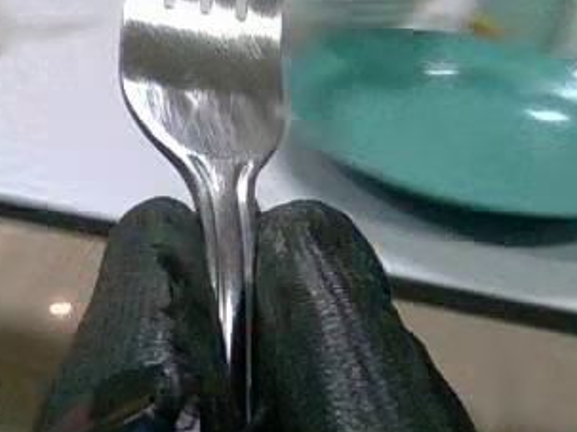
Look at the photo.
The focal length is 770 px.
[INFO] sensor-to-fork near (214, 48) distance (centimetres): 12
[INFO] the spot at pixel (223, 202) depth estimate (centimetres): 10
[INFO] camera range to the spot at pixel (370, 360) (centimetres): 7
[INFO] farther of the spot at pixel (267, 217) and the spot at pixel (366, 128): spot at pixel (366, 128)
[INFO] viewer distance to the spot at pixel (189, 29) (centimetres): 12
[INFO] the spot at pixel (271, 4) depth value (centimetres): 13
[INFO] estimated 3D distance, the fork near (214, 48) to the spot at pixel (366, 128) (centimetres): 35
[INFO] the spot at pixel (267, 217) to the spot at pixel (189, 29) straight line (centimetres): 5
